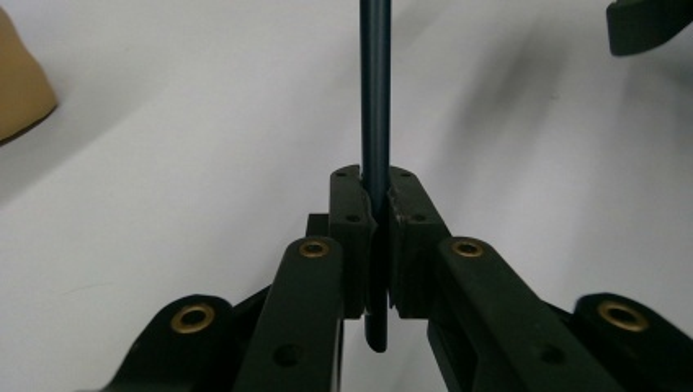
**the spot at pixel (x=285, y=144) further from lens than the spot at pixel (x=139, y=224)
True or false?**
true

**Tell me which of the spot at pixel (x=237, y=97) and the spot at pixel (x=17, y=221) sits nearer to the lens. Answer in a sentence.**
It's the spot at pixel (x=17, y=221).

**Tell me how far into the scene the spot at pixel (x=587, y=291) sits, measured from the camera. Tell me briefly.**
Depth: 14.0 cm.

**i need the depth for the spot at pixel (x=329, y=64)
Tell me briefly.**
Approximately 21.0 cm.

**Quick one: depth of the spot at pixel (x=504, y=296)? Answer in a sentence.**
The depth is 5.8 cm.

